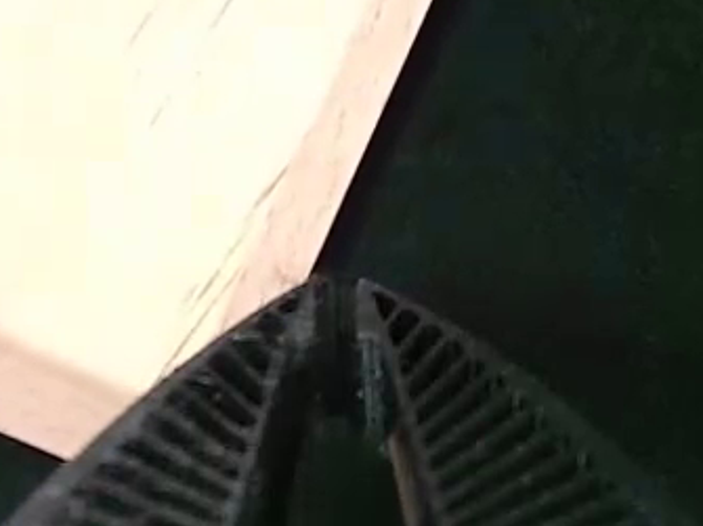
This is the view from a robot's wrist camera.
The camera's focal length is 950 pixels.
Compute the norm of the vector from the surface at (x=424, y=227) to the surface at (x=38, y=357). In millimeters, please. 64 millimeters
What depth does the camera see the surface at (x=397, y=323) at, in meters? 0.127 meters
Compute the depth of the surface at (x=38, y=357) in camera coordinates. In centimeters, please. 15.1 centimeters
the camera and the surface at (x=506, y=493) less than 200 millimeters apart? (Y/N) Y
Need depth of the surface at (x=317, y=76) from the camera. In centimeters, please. 16.1 centimeters
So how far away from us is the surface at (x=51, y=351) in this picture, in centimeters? 15.1 centimeters
